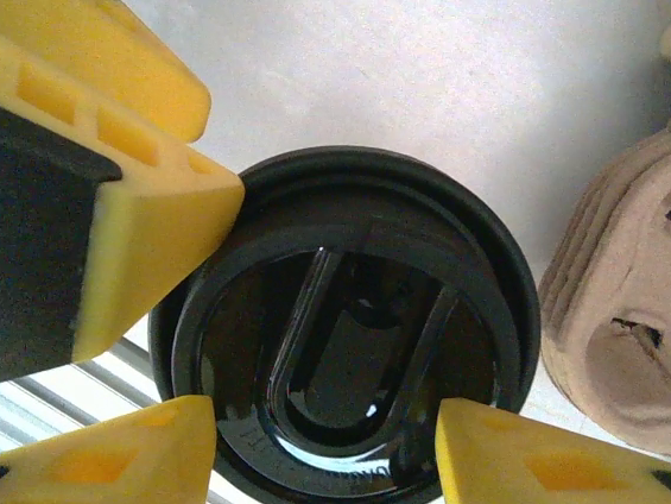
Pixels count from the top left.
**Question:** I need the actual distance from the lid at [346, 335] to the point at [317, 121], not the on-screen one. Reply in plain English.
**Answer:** The segment joining the lid at [346, 335] and the point at [317, 121] has a length of 13.2 cm.

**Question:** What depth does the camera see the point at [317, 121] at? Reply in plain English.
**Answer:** Seen from the camera, the point at [317, 121] lies at a depth of 19.9 cm.

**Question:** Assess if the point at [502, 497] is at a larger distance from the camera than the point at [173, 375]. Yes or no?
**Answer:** No

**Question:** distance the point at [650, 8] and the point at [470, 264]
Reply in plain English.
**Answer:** The Euclidean distance from the point at [650, 8] to the point at [470, 264] measures 17.2 cm.

